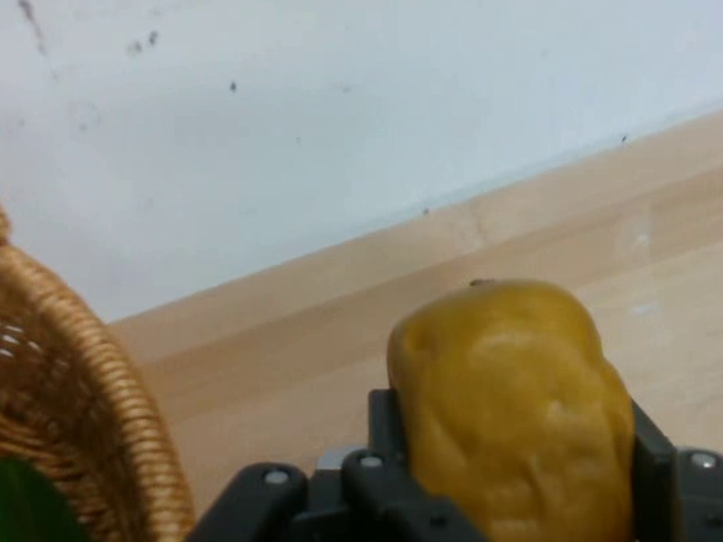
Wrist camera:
> Does the wicker basket sit beyond the 50cm mark from the camera? Return a boolean. It may not be in the frame, in which case answer 'null'.
false
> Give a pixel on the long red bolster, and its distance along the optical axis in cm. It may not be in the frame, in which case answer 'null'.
null
> Find the distance between point x=510, y=461 and the camera. Report lengths in cm. Leave out the unit.
14.3
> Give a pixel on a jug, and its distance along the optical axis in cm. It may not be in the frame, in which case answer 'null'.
null
> Distance of point x=36, y=151 relative to point x=33, y=223 (cm)? Leave out the unit.
3.1
